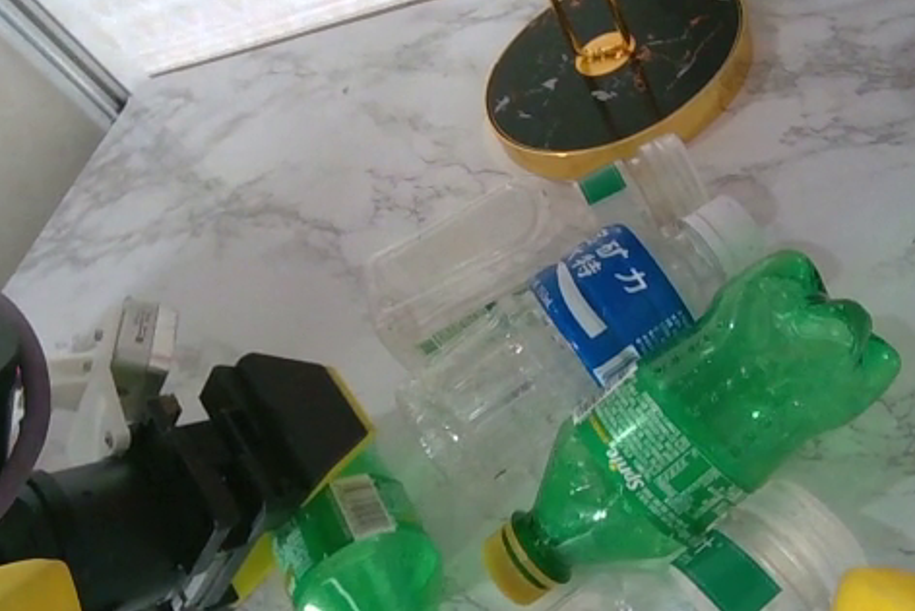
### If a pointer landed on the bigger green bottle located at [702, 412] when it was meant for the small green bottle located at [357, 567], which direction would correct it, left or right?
left

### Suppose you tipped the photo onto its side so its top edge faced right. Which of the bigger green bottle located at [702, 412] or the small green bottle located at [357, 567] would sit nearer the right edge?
the bigger green bottle

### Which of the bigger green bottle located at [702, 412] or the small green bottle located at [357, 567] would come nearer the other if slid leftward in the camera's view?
the bigger green bottle

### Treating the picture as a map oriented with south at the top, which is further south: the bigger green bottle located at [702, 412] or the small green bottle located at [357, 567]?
the bigger green bottle

